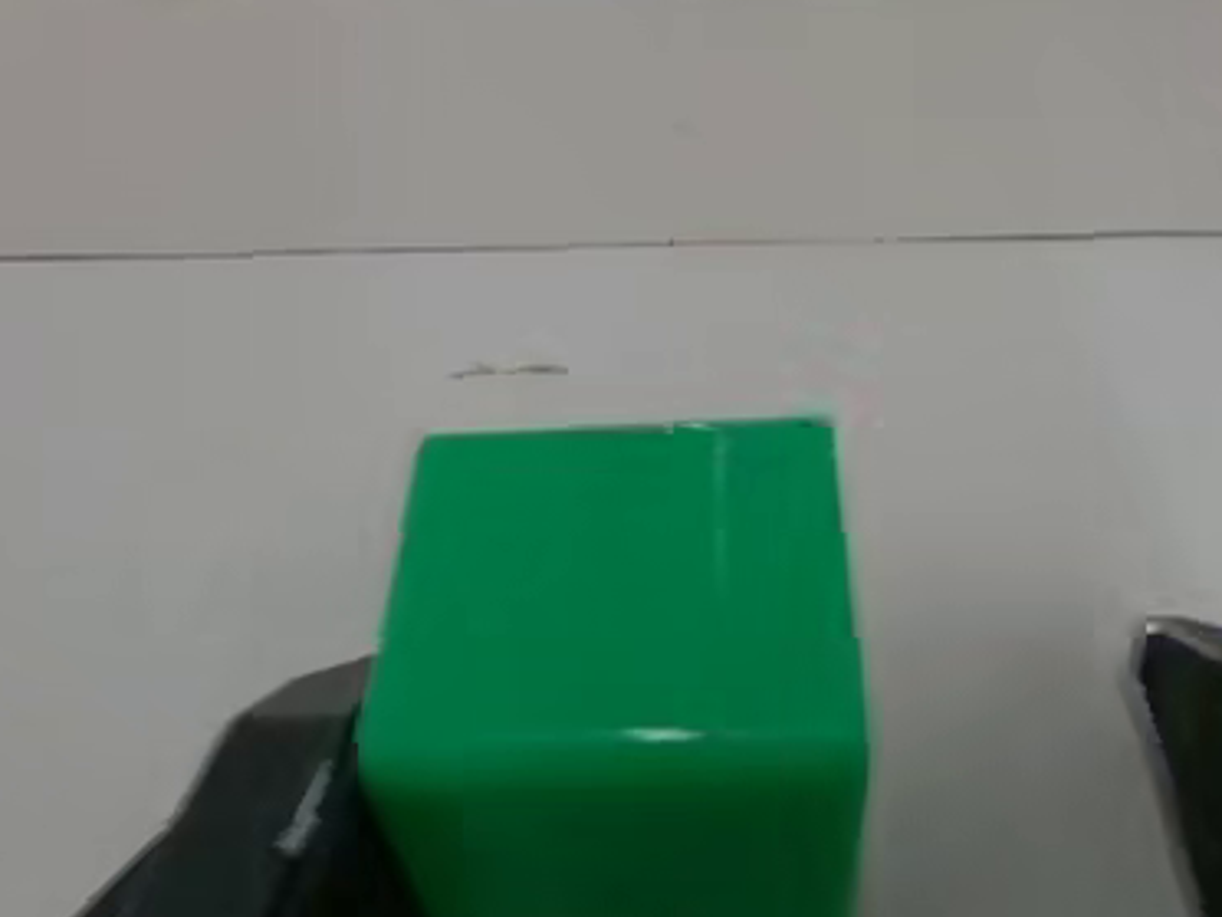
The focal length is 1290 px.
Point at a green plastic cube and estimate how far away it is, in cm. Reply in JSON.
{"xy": [615, 695], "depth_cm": 7.4}
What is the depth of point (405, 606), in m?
0.080
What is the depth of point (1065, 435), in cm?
12.4
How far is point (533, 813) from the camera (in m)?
0.075
